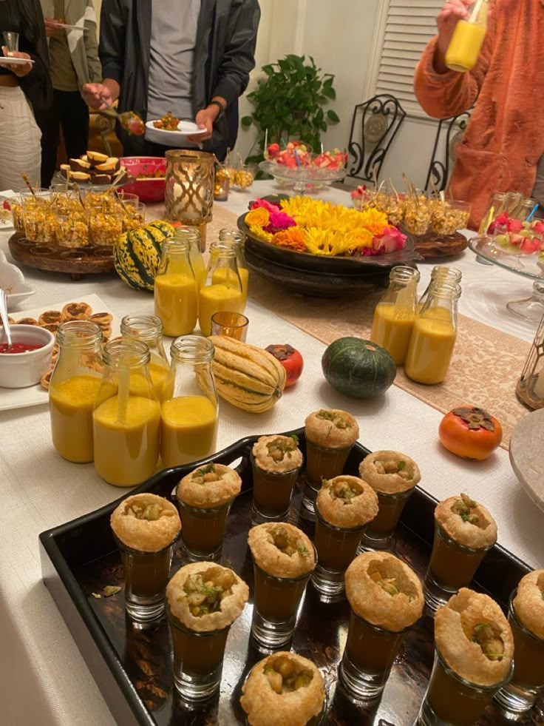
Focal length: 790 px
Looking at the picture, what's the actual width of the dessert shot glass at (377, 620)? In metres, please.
Roughly 0.047 m.
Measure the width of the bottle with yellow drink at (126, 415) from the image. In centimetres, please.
6.3 cm or so.
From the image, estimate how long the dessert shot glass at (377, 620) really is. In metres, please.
Around 0.115 m, longest side.
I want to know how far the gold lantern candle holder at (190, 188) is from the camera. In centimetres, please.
Looks like 123.0 cm.
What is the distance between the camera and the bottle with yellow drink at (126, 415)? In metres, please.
0.744 m, roughly.
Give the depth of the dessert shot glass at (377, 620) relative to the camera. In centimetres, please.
Roughly 60.4 cm.
